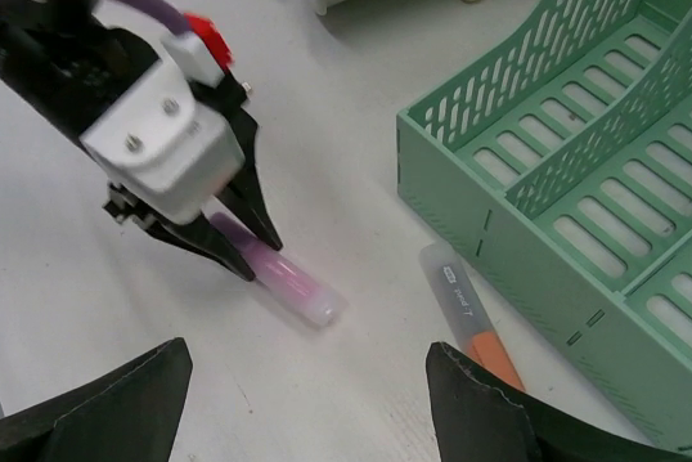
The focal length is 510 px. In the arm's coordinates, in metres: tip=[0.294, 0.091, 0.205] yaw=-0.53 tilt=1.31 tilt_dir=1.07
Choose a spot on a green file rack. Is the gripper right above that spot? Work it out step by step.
Green file rack: at (585, 174)
Spot straight below the gripper: (349, 445)
Error right in the image ≈ 0.170 m
Error up in the image ≈ 0.180 m
Image right, in the arm's axes = (cos(yaw), sin(yaw)) = (cos(-0.53), sin(-0.53)) = (0.863, -0.506)
Image up, in the arm's axes = (-sin(yaw), cos(yaw)) = (0.506, 0.863)
Move = error right × image right + error up × image up = 0.170 × (0.863, -0.506) + 0.180 × (0.506, 0.863) = (0.238, 0.069) m
Goal = tip + move = (0.294, 0.091) + (0.238, 0.069) = (0.532, 0.160) m
Distance to move = √(0.238² + 0.069²) = 0.248 m
Lined up (within 0.02 m)? 0.248 ≥ 0.02, so no
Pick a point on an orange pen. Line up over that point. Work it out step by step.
Orange pen: at (470, 319)
Spot straight below the gripper: (349, 445)
Error right in the image ≈ 0.081 m
Error up in the image ≈ 0.076 m
Image right, in the arm's axes = (cos(yaw), sin(yaw)) = (cos(-0.53), sin(-0.53)) = (0.863, -0.506)
Image up, in the arm's axes = (-sin(yaw), cos(yaw)) = (0.506, 0.863)
Move = error right × image right + error up × image up = 0.081 × (0.863, -0.506) + 0.076 × (0.506, 0.863) = (0.108, 0.025) m
Goal = tip + move = (0.294, 0.091) + (0.108, 0.025) = (0.402, 0.116) m
Distance to move = √(0.108² + 0.025²) = 0.111 m
Already lined up (within 0.02 m)? 0.111 ≥ 0.02, so no
